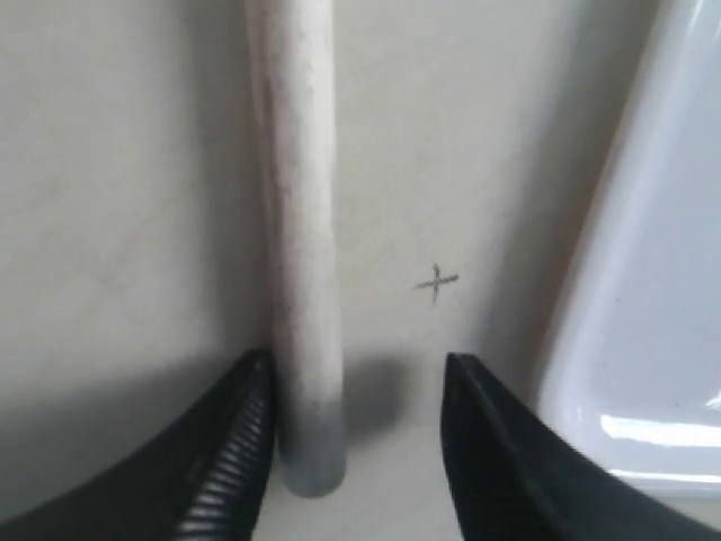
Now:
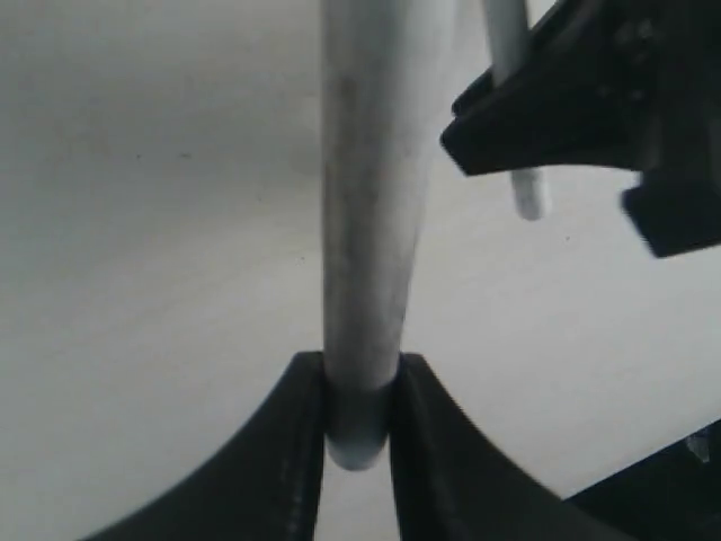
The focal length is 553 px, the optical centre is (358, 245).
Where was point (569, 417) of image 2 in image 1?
out of view
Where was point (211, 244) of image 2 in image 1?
out of view
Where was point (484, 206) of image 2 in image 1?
out of view
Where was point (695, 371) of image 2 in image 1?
out of view
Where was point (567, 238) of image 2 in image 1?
out of view
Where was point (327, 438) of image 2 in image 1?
on the gripper
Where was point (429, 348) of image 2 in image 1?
out of view
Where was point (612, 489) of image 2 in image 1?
out of view
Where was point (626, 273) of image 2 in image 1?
out of view
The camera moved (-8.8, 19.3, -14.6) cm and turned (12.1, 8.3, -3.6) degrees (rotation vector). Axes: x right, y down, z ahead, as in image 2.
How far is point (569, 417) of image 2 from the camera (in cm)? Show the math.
In image 1: out of view, so can't triangulate
Depth ≈ 31.8 cm
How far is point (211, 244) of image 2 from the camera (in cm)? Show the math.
In image 1: out of view, so can't triangulate
Depth ≈ 24.0 cm
